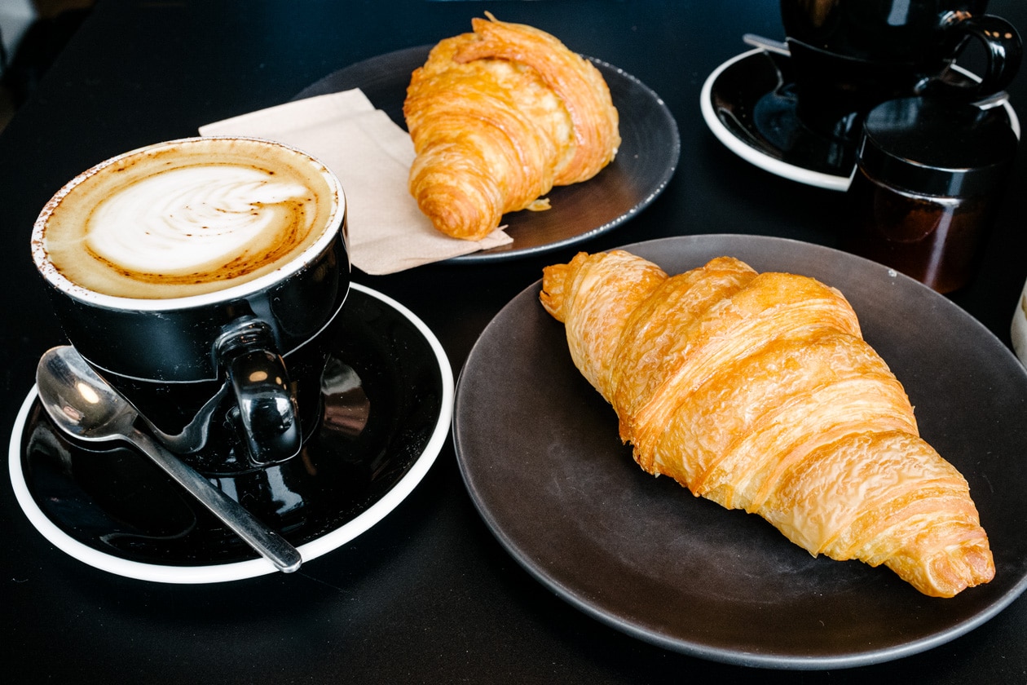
The point at 346,441 and the croissant at 771,411 sit about 135mm from each other.
In this image, the depth of the black saucer at 305,487 is roughly 357mm.
The distance from the black mug at 235,306 to the black saucer at 305,487 is 65mm.
